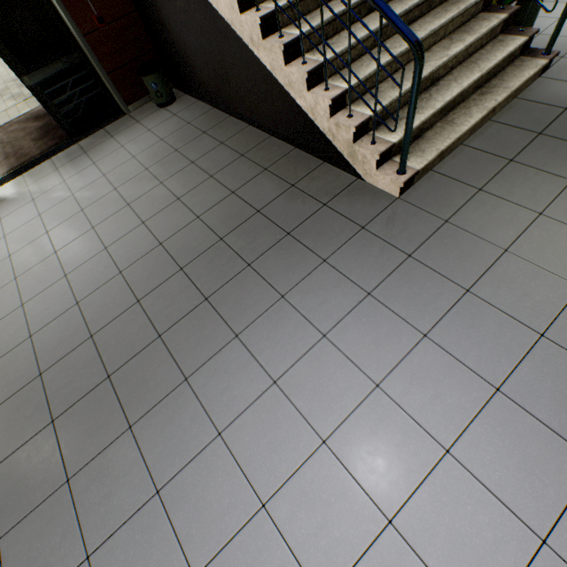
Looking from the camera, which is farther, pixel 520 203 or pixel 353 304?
pixel 520 203

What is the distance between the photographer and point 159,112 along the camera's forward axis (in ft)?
16.0

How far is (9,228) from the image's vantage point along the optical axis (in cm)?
388

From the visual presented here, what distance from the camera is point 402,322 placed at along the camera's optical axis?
2.09m

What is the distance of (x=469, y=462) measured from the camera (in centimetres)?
159

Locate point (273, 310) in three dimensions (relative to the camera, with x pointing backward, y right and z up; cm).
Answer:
(-236, -8, -23)

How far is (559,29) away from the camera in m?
3.01

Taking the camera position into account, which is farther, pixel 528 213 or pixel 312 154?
pixel 312 154

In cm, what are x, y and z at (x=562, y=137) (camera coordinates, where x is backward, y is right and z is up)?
(-273, 269, 140)

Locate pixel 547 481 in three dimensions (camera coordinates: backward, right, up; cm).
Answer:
(-149, 138, -104)

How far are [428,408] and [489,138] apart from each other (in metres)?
2.83

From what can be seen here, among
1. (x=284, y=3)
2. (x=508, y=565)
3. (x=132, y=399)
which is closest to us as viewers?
(x=508, y=565)

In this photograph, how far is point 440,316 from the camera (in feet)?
6.75

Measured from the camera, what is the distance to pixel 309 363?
2.07 m

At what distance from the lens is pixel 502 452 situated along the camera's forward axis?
159cm

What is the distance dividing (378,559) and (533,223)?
2594 mm

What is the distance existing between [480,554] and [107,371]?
2.70 m

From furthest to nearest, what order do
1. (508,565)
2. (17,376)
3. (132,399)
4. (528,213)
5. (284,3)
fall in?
(284,3) > (17,376) > (528,213) > (132,399) > (508,565)

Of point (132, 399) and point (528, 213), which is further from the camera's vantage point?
point (528, 213)

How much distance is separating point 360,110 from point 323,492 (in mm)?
3128

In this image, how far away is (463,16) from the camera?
317 centimetres

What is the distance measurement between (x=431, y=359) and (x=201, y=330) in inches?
69.5

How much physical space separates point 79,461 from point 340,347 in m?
2.05
